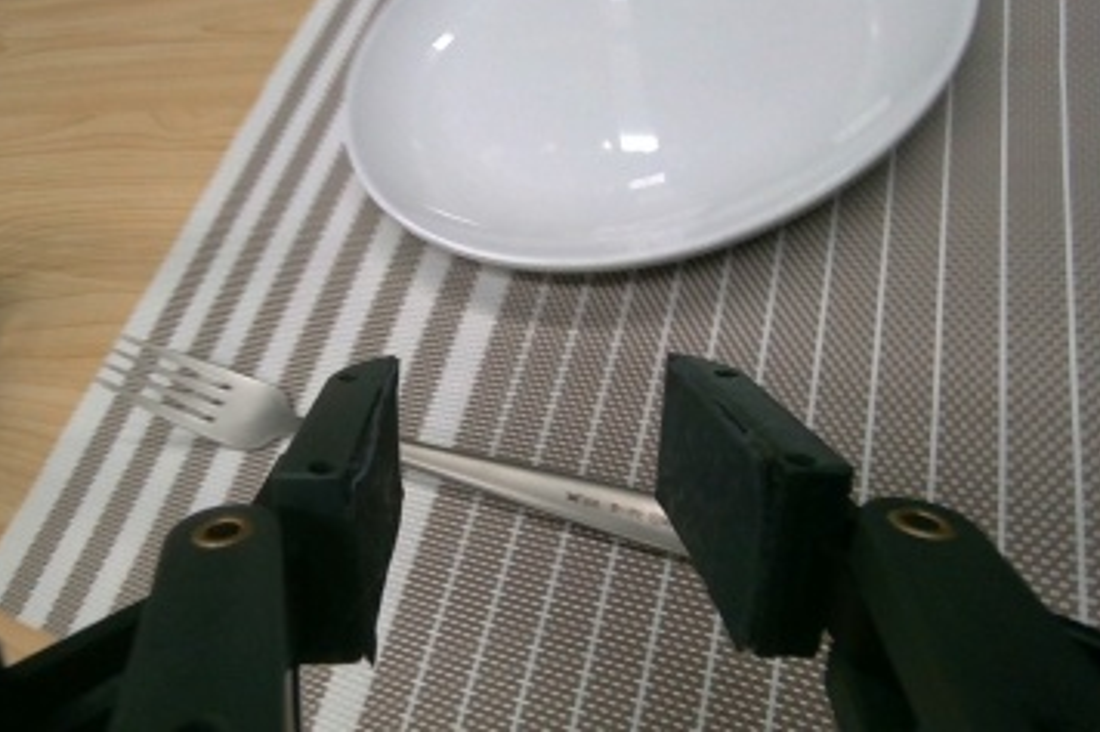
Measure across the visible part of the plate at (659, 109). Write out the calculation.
True span: about 17.3 cm
Edge pixels: (344, 131), (906, 131)
Span in the image = 906 - 344 = 562 px
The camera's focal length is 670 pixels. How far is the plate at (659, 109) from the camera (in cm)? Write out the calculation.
Distance from the camera = focal length * true span / span in the image = 670 * 17.3 / 562 = 20.6 cm
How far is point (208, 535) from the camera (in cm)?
6.8
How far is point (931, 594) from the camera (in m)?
0.058
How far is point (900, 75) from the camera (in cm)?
18.4
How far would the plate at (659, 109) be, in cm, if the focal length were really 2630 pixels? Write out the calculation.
Distance from the camera = focal length * true span / span in the image = 2630 * 17.3 / 562 = 81.0 cm
